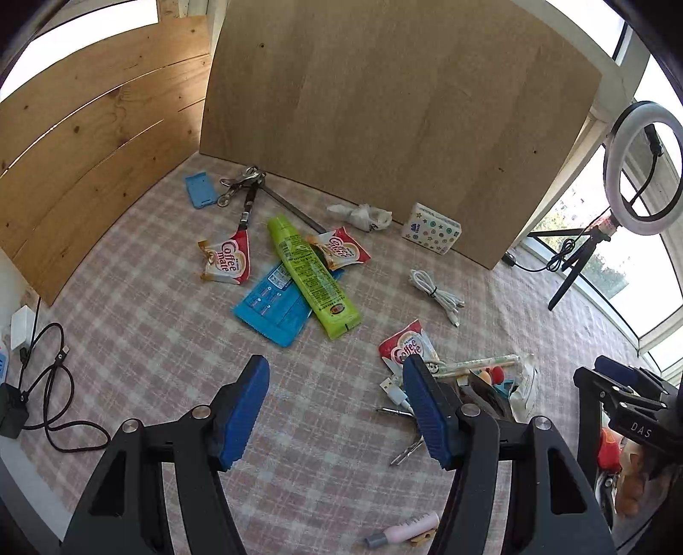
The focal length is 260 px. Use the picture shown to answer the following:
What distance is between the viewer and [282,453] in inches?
7.52

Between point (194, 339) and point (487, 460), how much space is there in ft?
0.815

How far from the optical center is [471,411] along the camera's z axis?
0.233ft

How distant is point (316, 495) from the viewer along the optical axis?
0.576 ft

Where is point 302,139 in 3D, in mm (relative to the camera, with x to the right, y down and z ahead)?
(-49, -215, 329)

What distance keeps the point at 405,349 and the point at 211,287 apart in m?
0.215

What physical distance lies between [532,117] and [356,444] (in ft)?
1.427

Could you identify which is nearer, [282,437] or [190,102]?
[282,437]

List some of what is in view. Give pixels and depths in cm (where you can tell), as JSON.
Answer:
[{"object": "crumpled bag", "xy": [363, 216], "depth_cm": 33.1}, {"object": "blue packet", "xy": [273, 310], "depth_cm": 25.7}, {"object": "green tube", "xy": [312, 278], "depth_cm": 27.8}, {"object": "coiled white cable", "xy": [436, 295]}, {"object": "plywood board", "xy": [384, 107], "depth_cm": 27.3}, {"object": "checked cloth", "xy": [141, 308], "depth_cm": 22.2}]

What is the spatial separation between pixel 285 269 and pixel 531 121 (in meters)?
0.375

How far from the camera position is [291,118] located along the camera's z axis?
12.17 inches

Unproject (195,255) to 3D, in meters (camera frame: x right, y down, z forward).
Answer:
(-0.164, -0.040, 0.271)

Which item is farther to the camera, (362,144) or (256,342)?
(362,144)

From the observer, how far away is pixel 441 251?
360 mm

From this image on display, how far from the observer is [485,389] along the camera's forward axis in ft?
0.714

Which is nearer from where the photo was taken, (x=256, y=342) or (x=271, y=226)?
(x=256, y=342)

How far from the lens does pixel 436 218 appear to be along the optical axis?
0.325 metres

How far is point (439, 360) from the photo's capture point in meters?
0.274
